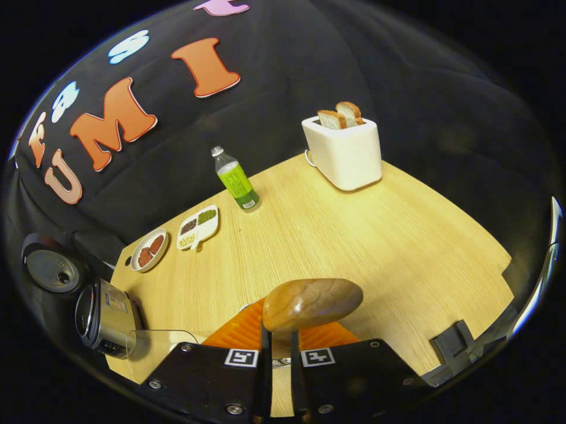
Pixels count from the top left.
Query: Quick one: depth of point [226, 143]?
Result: About 618 mm.
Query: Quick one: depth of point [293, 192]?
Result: About 505 mm.
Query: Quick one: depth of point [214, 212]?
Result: About 547 mm.
